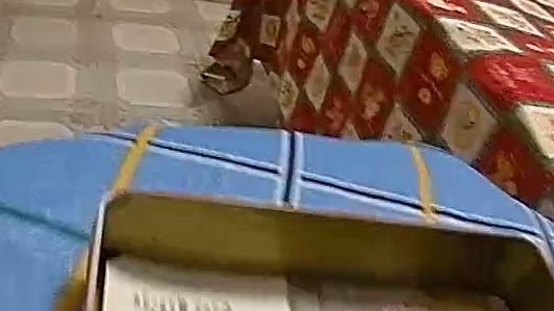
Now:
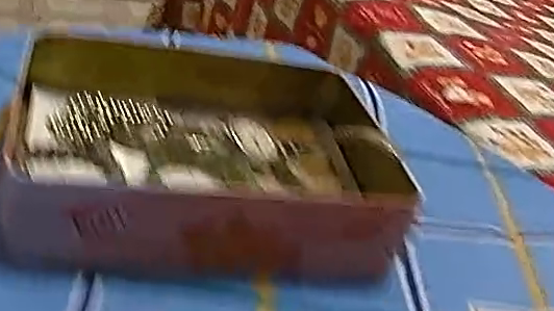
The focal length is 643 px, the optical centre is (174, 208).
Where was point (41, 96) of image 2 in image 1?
[115, 280]
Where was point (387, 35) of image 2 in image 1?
[528, 110]
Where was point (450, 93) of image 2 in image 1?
out of view
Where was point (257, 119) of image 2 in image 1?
[418, 299]
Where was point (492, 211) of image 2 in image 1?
out of view
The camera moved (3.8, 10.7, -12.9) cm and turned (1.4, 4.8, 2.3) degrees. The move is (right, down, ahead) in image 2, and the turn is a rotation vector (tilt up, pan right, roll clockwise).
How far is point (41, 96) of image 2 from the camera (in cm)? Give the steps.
Same point in image 1: (115, 280)
Lens distortion: small
With the camera's turn undone = (115, 280) rotated by (-1.4, -4.8, -2.3) degrees = (63, 300)
Shift in y = 300 - 96 = 204 px
Pixels from centre = 300 - 208 = 92 px
Depth = (focal length × move down - pixels from centre × move ahead) / shift = (643 × 10.7 - 92 × (-12.9)) / 204 = (6880.1 - (-1186.8)) / 204 = 8066.9 / 204 = 39.5 cm
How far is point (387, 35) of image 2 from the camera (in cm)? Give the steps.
Same point in image 1: (528, 110)
Lens distortion: too large to triangulate
Depth by eye ≈ 69.2 cm
